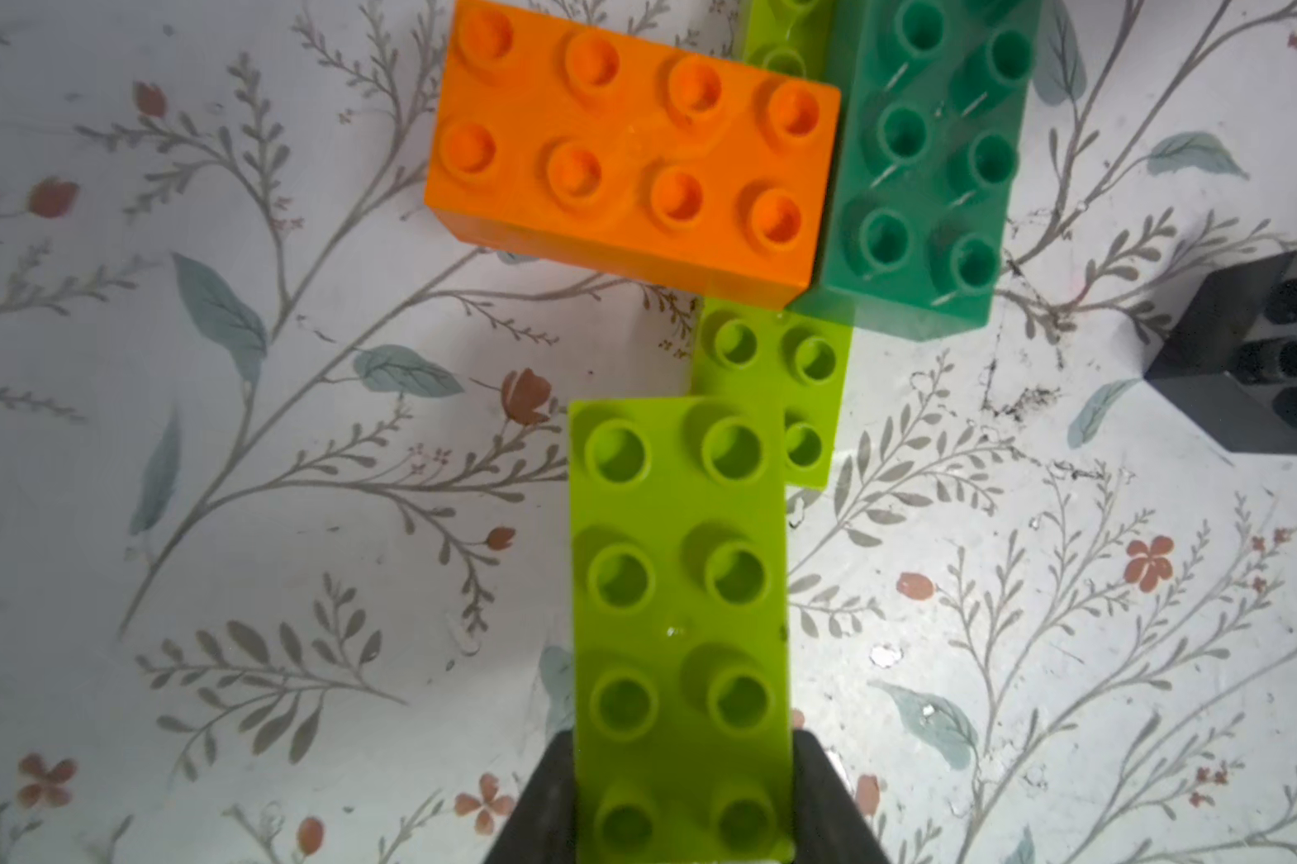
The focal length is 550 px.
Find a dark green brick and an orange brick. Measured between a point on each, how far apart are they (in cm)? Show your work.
Dark green brick: at (924, 144), depth ≈ 8.9 cm
Orange brick: at (634, 159), depth ≈ 9.2 cm
Difference in the image plane ≈ 4.7 cm
Depth difference = 9.2 - 8.9 = 0.3 cm
Straight-line distance = √(difference in the image plane² + depth difference²) = √(4.7² + 0.3²) = 4.7 cm
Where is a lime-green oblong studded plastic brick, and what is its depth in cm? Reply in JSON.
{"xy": [681, 606], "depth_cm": 7.5}
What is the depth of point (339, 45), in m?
0.117
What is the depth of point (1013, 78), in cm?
9.1
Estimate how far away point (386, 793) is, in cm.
12.4
